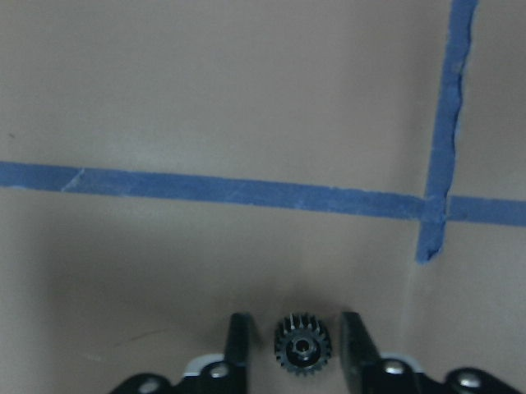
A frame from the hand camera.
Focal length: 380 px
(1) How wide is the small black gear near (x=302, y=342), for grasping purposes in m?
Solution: roughly 0.022 m
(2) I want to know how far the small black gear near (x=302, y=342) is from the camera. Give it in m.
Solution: roughly 0.148 m
